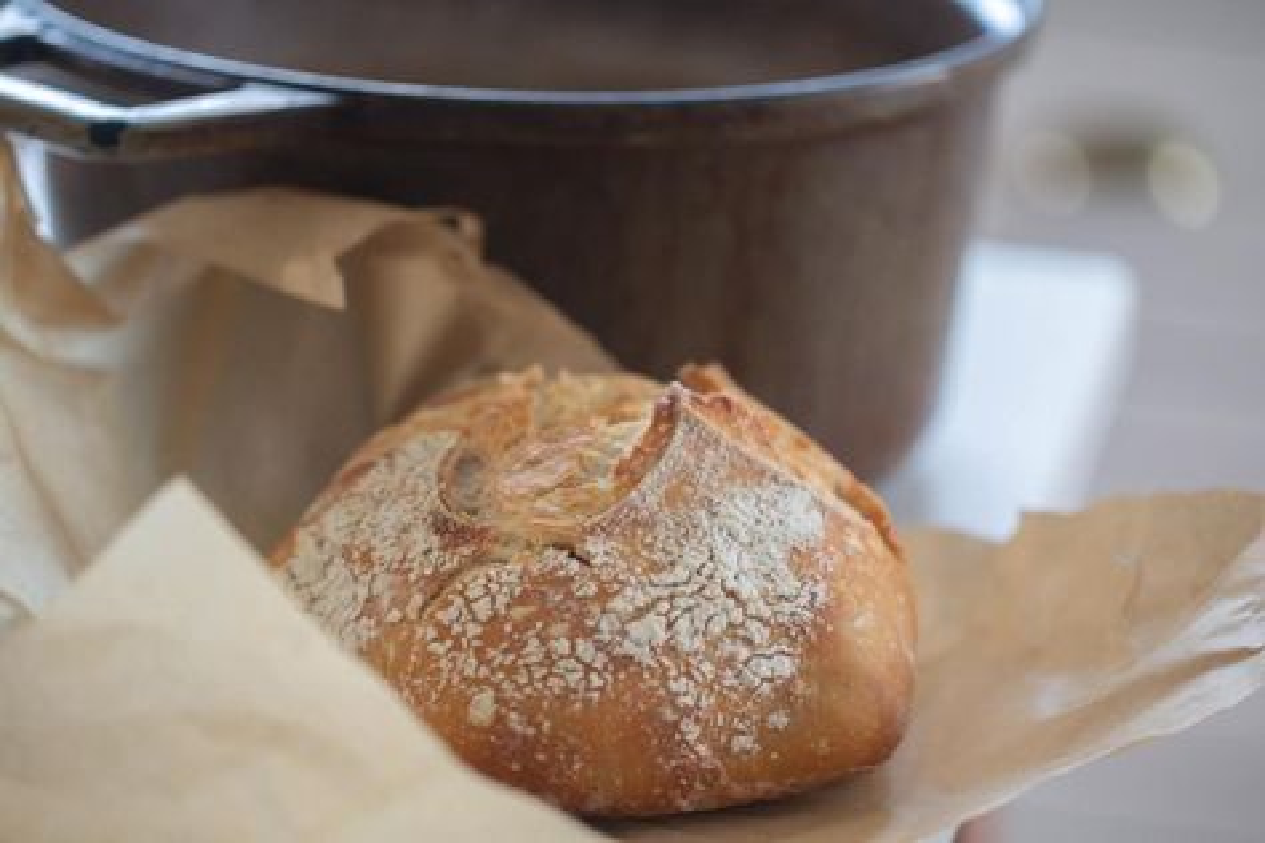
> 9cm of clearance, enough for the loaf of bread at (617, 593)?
no
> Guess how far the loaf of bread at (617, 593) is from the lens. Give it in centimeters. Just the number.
94.8
